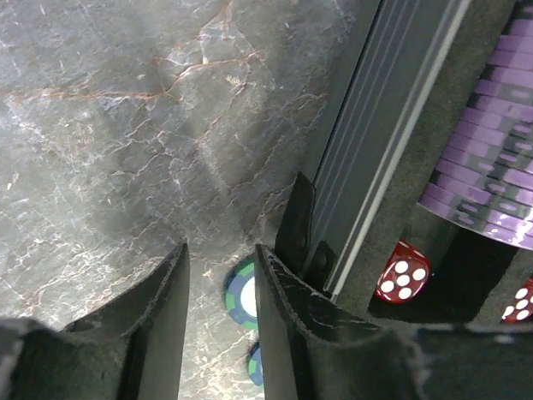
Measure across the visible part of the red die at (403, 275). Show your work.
Physical span ≈ 1.8 cm
Endpoints: (390, 301), (417, 251)
Apparent span = √((417 - 390)² + (301 - 251)²) = 57 px
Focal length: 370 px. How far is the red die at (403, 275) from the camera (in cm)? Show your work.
Depth = focal length · physical span / apparent span = 370 · 1.8 / 57 = 11.7 cm
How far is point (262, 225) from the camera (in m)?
0.153
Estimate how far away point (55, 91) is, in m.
0.119
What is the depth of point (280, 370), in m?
0.079
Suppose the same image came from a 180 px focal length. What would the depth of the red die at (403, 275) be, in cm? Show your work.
Depth = focal length · physical span / apparent span = 180 · 1.8 / 57 = 5.7 cm
